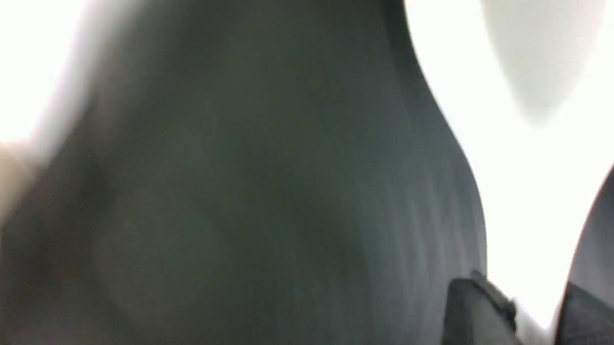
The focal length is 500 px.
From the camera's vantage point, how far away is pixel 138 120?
340 millimetres

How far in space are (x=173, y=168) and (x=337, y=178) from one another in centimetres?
10.7

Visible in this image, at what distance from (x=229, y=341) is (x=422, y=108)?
0.185m

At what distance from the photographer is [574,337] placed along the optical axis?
87mm

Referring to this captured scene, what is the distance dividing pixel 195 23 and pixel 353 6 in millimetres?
100

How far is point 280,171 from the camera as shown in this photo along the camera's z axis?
0.321 meters

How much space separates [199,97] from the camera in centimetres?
33.4

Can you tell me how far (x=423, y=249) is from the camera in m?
0.297

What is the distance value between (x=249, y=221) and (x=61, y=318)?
0.131 metres

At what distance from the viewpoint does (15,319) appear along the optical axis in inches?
12.75

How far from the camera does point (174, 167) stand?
13.06 inches

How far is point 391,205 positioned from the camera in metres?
0.306

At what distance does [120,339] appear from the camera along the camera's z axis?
1.012 ft

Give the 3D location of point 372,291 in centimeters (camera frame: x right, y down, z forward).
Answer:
(3.9, 7.0, 29.5)

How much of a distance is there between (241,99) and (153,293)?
13.3cm

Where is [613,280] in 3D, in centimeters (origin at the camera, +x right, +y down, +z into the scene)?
(16.9, 5.9, 27.3)

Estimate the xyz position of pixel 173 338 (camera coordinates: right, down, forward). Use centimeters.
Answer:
(-8.0, 10.0, 30.5)

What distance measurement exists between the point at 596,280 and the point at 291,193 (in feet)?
0.596
